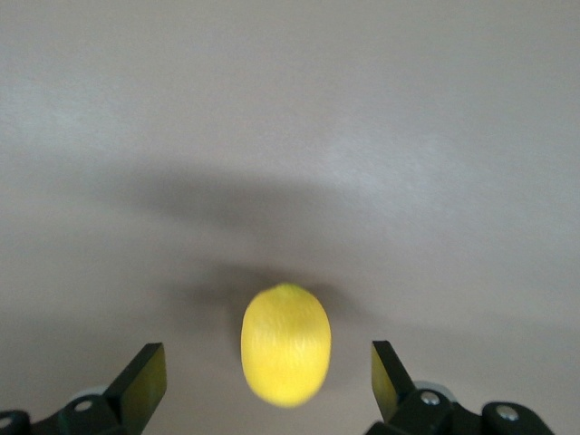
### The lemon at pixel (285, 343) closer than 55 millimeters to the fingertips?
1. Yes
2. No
1. Yes

